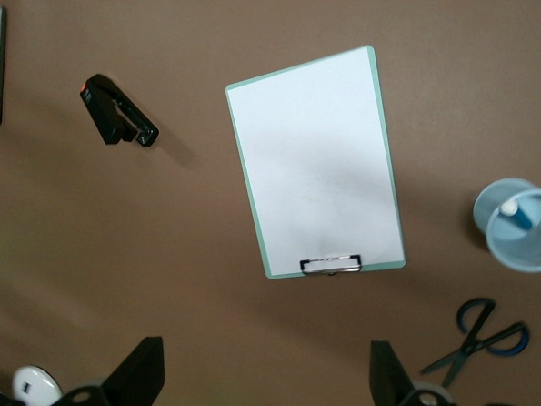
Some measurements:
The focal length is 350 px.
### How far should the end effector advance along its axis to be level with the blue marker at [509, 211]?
about 0.191 metres

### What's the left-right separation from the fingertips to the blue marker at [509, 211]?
0.230 metres right

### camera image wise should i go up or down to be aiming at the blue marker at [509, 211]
up

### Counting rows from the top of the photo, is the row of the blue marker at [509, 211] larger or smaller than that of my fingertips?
smaller

